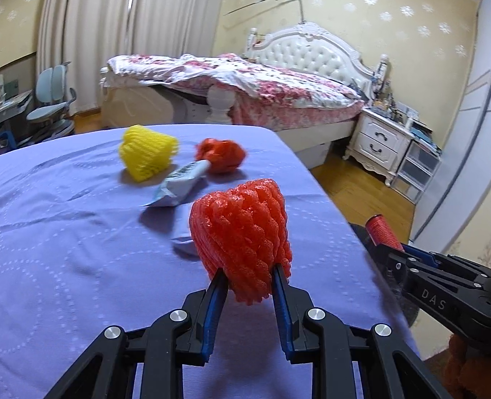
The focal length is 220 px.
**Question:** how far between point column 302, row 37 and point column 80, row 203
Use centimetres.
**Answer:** About 282.3 cm

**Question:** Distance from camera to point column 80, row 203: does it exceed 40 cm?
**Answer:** Nope

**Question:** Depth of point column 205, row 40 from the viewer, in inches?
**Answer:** About 103.6 in

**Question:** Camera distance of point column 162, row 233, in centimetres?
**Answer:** About 19.4 cm

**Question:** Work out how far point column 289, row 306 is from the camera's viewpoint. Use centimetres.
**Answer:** About 7.7 cm

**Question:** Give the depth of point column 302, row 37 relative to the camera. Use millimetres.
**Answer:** About 2061 mm

